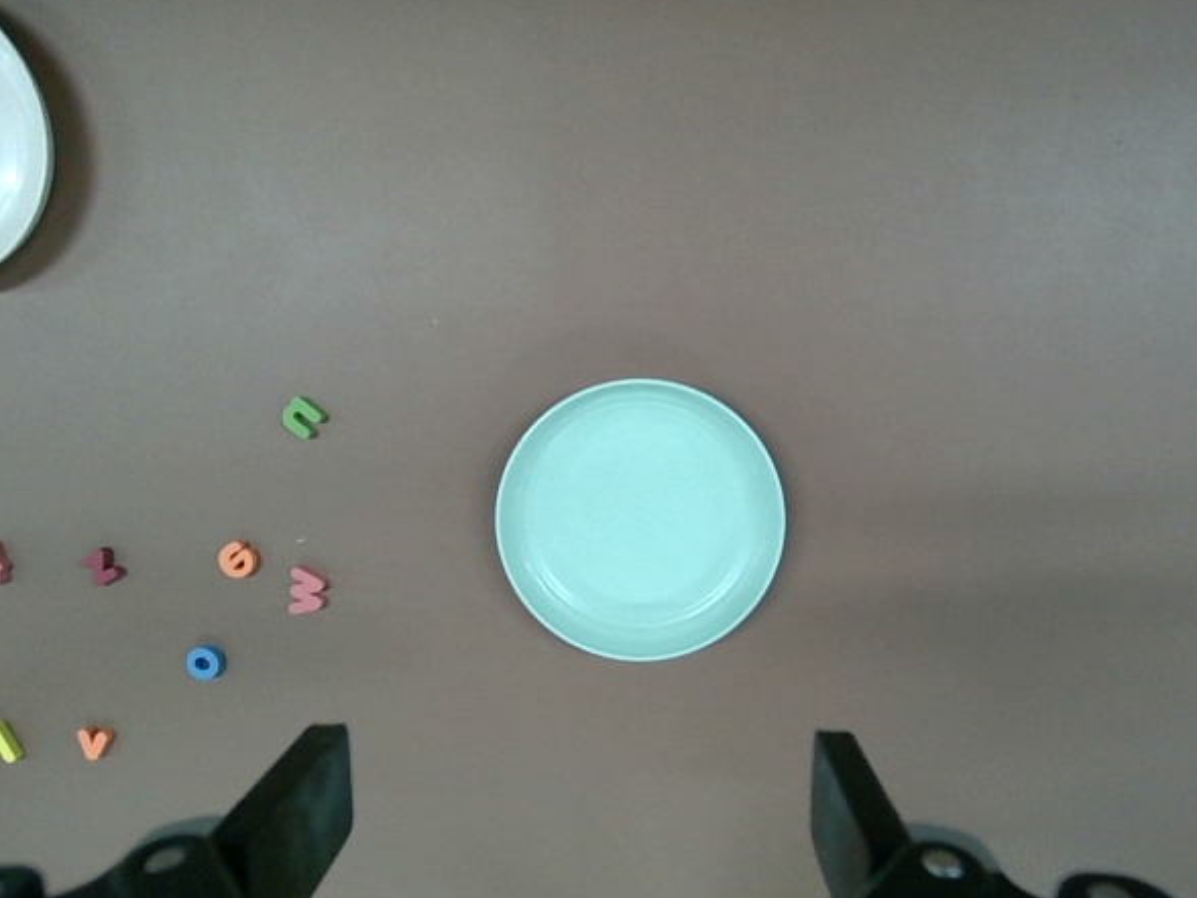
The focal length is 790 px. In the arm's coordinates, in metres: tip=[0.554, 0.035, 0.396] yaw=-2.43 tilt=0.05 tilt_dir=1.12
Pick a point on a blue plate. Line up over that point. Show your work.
Blue plate: pixel (642, 499)
Where the gripper would land: (643, 471)
Offset right in the image: about -0.001 m
Offset up in the image: about -0.021 m
Image right, in the arm's axes = (cos(yaw), sin(yaw)) = (cos(-2.43), sin(-2.43)) = (-0.757, -0.653)
Image up, in the arm's axes = (-sin(yaw), cos(yaw)) = (0.653, -0.757)
Move = offset right * image right + offset up * image up = -0.001 * (-0.757, -0.653) + (-0.021) * (0.653, -0.757) = (-0.013, 0.017) m
Target = tip + move = (0.554, 0.035) + (-0.013, 0.017) = (0.541, 0.052) m
Distance to move = sqrt((-0.013)^2 + 0.017^2) = 0.021 m
Lined up before the move (within 0.02 m)? 0.021 >= 0.02, so no
